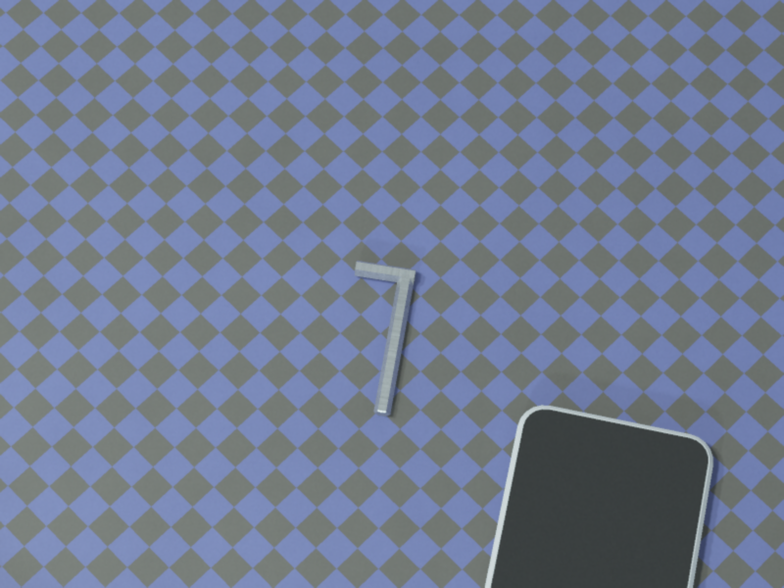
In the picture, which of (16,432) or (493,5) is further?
(493,5)

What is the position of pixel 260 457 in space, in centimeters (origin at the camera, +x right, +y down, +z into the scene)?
(-5.1, 6.3, 82.7)

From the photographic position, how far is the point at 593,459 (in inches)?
32.20

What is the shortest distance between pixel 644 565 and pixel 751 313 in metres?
0.115

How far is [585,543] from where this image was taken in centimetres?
80.6

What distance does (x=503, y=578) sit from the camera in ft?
2.627

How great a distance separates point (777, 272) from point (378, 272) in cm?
15.9

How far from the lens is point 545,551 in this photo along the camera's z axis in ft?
2.640

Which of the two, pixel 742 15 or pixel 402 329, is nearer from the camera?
pixel 402 329

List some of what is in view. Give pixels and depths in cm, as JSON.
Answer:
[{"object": "hex key", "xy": [394, 329], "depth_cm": 84.0}]

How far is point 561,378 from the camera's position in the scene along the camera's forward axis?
838mm

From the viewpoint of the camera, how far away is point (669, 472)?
2.676 feet

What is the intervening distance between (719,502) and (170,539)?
21.1cm

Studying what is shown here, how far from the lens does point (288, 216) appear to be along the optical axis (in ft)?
2.835

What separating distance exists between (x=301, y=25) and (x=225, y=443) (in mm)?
185

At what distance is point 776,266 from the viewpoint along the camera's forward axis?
0.856m

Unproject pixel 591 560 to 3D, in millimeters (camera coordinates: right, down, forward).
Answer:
(75, 100, 803)

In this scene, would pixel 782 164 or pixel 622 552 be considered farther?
pixel 782 164
